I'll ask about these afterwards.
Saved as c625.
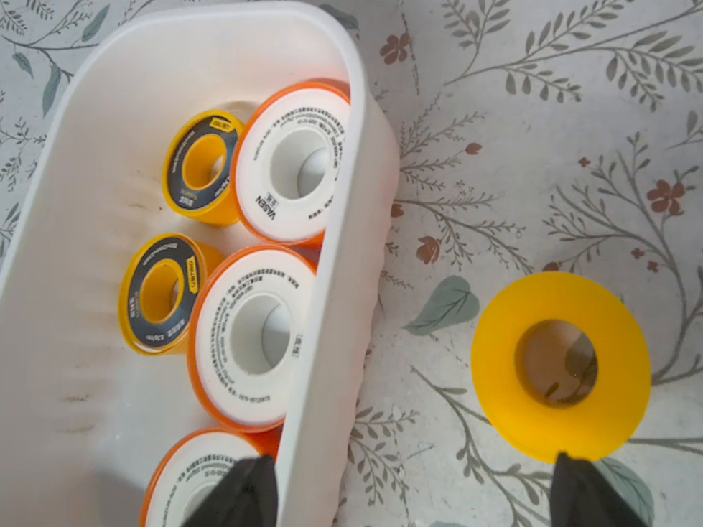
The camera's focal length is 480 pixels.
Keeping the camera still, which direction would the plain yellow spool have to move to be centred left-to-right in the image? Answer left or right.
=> Left.
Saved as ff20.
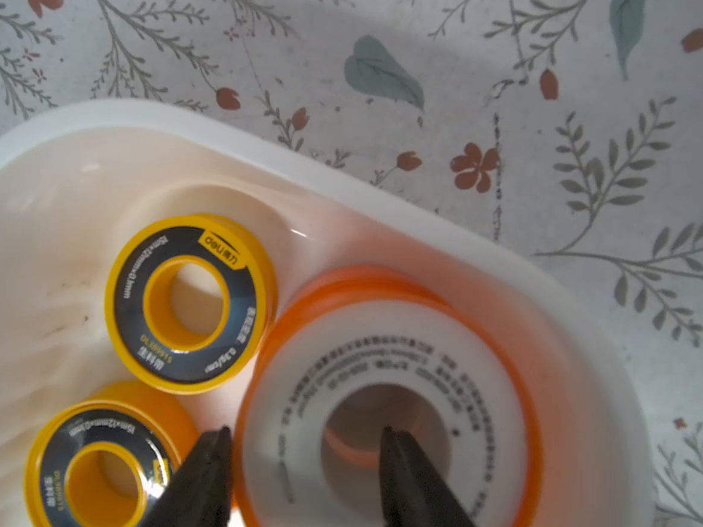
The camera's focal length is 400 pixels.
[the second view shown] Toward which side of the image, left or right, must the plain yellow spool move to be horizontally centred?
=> Right.
